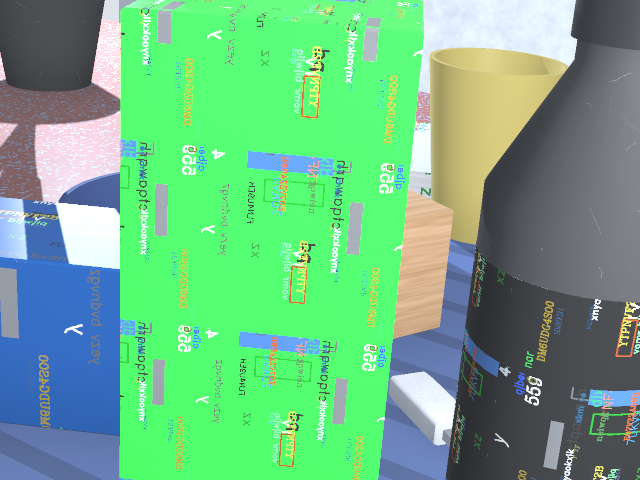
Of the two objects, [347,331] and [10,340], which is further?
[10,340]

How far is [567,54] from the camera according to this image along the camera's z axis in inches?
138.00

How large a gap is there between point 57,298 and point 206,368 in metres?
0.119

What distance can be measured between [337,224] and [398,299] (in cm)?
23.1

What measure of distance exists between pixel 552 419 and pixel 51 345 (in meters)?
0.197

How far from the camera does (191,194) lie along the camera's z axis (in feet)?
0.902

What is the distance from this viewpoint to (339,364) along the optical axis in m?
0.288

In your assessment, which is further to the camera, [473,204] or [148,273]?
[473,204]

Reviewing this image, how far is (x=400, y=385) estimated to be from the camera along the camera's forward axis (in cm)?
44.3

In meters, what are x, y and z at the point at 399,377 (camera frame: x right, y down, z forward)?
(0.034, 0.059, 0.449)

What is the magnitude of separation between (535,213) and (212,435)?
110 mm

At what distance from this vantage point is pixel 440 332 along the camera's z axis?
51.8 cm

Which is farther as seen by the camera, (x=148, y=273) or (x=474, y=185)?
(x=474, y=185)

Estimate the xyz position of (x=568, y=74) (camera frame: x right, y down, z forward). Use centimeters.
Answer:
(6.8, -4.6, 28.9)

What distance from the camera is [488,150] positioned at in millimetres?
610

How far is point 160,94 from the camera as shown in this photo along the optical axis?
0.266m

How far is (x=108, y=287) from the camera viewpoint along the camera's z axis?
38.7 centimetres
